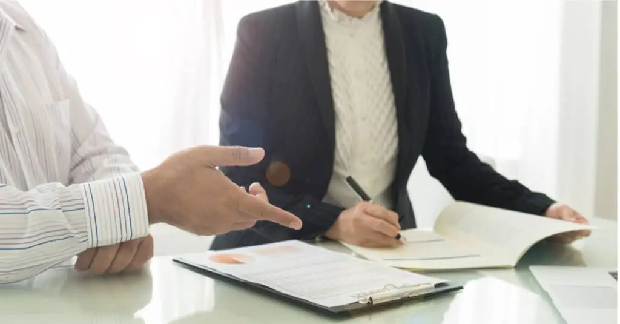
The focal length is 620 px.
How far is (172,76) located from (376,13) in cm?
65

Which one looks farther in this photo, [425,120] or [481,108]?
[481,108]

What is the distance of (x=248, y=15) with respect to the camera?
3.96 feet

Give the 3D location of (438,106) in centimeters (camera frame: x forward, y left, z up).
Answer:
(129, -27, 12)

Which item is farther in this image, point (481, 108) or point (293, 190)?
point (481, 108)

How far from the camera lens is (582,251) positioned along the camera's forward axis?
948 millimetres

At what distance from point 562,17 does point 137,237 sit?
1.69 metres

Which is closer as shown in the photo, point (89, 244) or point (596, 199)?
point (89, 244)

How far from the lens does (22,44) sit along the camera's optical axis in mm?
937

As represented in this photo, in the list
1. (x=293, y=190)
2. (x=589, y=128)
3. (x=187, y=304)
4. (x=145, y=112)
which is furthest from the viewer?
(x=589, y=128)

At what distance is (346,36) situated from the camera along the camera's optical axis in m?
1.23

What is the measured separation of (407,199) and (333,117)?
0.90 ft

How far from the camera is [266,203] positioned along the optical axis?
2.14 ft

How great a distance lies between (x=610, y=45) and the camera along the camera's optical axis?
1.93 meters

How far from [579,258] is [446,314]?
0.40 m

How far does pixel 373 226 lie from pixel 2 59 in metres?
0.59

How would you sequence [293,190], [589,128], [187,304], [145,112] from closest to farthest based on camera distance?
[187,304]
[293,190]
[145,112]
[589,128]

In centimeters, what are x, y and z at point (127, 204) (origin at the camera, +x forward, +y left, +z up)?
(64, 19, -4)

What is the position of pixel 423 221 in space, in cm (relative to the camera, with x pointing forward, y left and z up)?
(195, -36, -19)

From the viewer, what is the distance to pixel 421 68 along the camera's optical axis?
1.25m

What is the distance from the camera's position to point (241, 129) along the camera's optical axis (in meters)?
1.12

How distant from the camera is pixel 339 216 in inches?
38.2

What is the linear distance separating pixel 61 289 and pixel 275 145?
54cm
